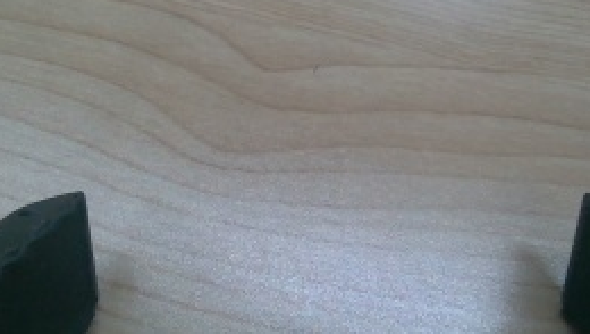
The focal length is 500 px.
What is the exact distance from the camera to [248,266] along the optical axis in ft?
0.335

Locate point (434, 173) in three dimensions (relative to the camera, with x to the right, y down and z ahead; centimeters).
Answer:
(3.2, 0.2, 11.3)

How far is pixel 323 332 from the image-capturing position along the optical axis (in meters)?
0.096

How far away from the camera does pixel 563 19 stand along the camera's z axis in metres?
0.135

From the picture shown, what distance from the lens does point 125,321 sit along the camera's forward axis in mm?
96

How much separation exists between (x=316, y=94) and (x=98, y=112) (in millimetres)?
53

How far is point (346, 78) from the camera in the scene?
0.124 m

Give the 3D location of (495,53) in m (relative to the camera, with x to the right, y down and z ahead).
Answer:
(0.052, -0.029, 0.129)

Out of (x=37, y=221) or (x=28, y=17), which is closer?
(x=37, y=221)

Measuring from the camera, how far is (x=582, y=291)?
8.1cm

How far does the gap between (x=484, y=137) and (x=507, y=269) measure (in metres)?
0.032

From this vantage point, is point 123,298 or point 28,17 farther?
point 28,17

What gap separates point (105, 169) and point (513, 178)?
93 mm

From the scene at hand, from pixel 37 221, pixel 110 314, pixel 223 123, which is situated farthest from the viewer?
pixel 223 123

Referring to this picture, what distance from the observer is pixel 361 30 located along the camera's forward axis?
13.2 cm

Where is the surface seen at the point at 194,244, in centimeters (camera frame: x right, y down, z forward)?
(-2.1, 1.6, 10.4)

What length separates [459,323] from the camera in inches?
3.85

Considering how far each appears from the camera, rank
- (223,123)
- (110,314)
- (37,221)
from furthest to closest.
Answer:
1. (223,123)
2. (110,314)
3. (37,221)

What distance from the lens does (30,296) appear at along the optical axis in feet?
0.216

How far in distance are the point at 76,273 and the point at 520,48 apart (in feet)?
0.385

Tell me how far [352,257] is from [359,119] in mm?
34

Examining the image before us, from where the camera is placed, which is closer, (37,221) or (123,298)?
(37,221)

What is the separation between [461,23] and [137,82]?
0.086m
